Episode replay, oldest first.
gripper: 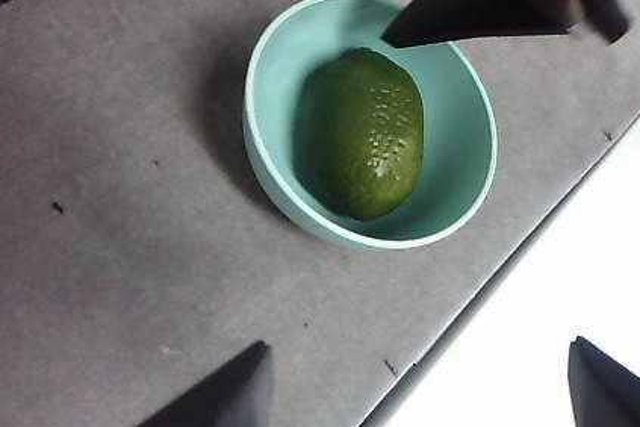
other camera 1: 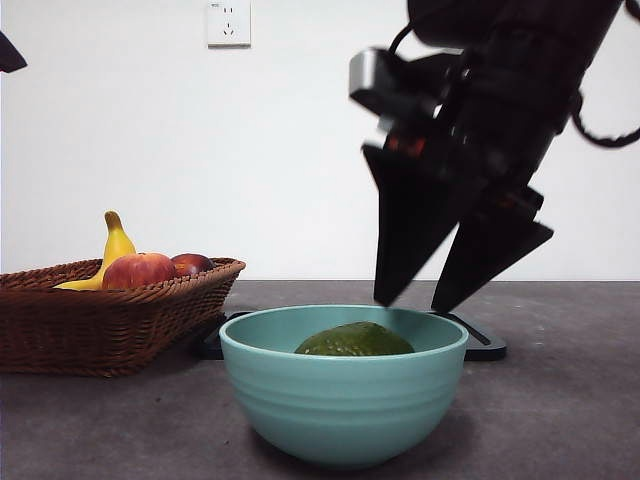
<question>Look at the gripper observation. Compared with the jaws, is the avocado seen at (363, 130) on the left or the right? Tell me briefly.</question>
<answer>I'd say left.</answer>
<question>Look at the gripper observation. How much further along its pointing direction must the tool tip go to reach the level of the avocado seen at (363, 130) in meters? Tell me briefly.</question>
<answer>Around 0.189 m to go.</answer>
